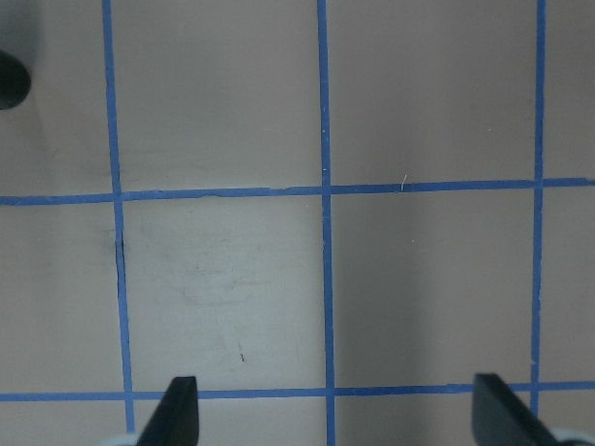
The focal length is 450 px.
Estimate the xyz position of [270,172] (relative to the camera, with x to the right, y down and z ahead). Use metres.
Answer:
(-0.030, -0.058, 0.512)

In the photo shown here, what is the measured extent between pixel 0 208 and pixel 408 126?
1.573ft

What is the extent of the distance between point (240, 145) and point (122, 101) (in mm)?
143

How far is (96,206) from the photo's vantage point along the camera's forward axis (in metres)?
0.520

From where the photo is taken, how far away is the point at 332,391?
20.92 inches

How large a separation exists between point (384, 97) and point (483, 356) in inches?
12.60

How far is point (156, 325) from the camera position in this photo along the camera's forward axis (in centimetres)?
52.9

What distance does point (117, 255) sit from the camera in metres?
0.524

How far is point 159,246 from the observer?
522mm

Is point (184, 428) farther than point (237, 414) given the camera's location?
No

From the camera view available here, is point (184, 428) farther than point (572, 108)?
No

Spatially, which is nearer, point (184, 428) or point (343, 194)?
point (184, 428)

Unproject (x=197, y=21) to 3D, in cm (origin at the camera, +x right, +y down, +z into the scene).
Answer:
(-11.1, -22.4, 50.1)

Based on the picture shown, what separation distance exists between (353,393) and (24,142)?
48.0cm

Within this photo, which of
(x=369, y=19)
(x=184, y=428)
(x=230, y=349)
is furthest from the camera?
(x=230, y=349)

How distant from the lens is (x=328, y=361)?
52.9 cm

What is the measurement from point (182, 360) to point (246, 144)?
0.264 metres

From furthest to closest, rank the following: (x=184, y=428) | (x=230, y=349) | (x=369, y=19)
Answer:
(x=230, y=349) > (x=369, y=19) > (x=184, y=428)

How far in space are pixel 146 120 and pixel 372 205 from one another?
0.903 ft

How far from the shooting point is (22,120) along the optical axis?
1.686ft

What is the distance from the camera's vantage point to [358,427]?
21.04 inches

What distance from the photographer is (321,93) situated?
504 millimetres

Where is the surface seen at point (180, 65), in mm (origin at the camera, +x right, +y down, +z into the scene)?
(-132, -177, 505)
